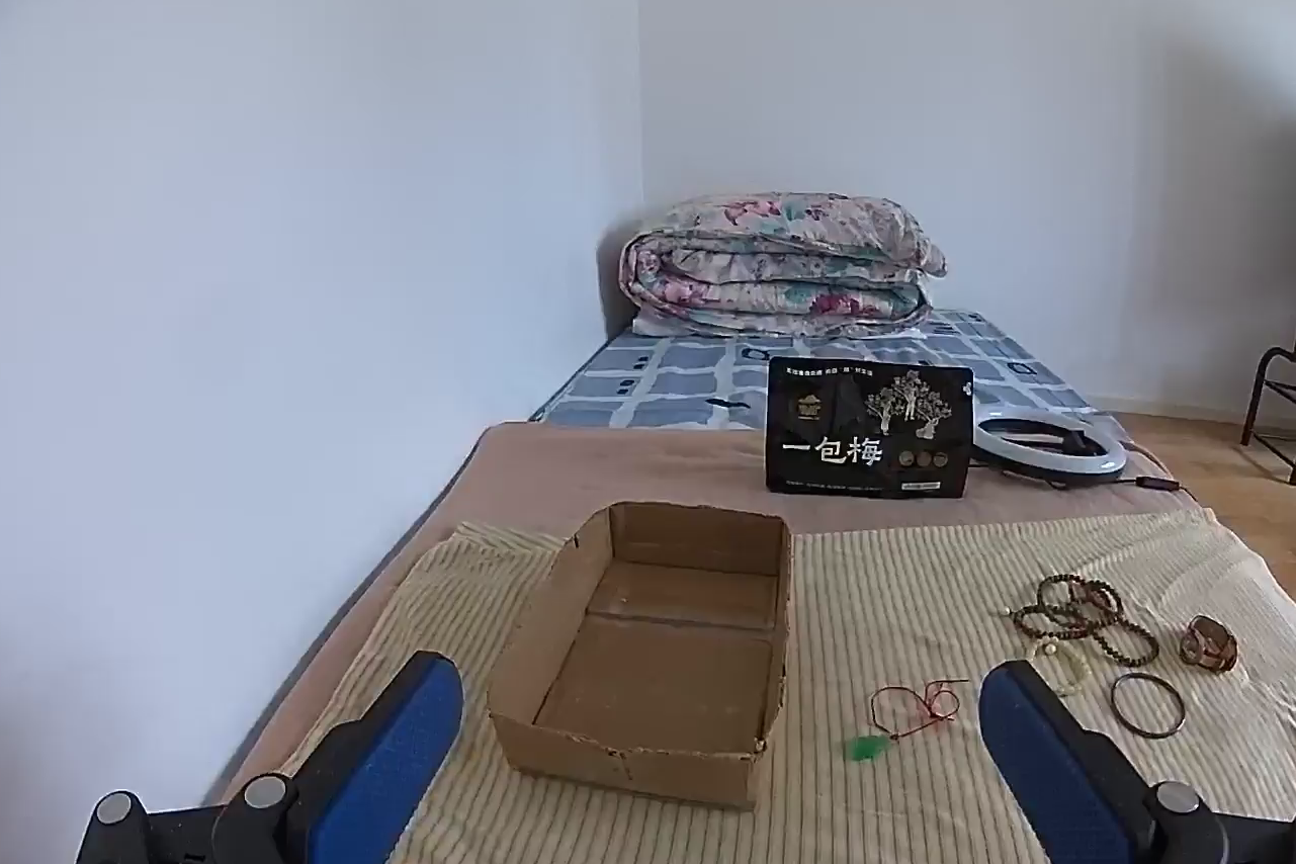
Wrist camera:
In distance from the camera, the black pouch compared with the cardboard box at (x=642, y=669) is farther.
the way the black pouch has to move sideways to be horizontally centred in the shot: left.
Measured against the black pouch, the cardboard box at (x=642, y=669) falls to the left in the image.
